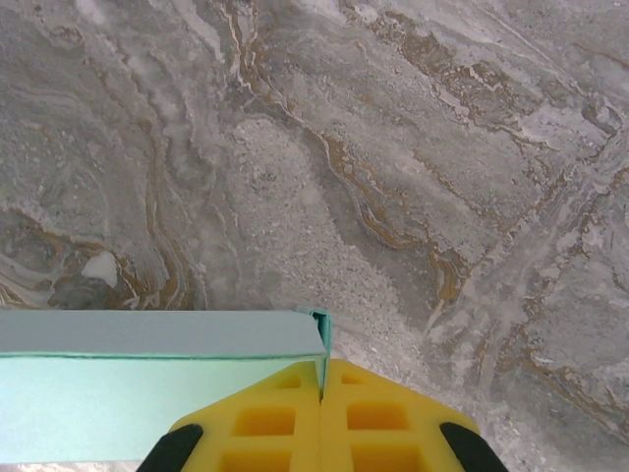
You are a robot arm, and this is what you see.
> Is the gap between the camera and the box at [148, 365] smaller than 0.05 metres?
No.
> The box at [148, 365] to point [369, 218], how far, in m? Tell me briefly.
About 0.159 metres apart.
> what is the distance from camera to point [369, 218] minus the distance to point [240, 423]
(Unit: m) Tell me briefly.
Point [369, 218] sits 0.159 metres further back.
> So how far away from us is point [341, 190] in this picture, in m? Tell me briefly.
I'd say 0.232 metres.
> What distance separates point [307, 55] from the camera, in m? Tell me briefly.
Maybe 0.251 metres.
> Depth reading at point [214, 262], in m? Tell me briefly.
Its depth is about 0.221 metres.
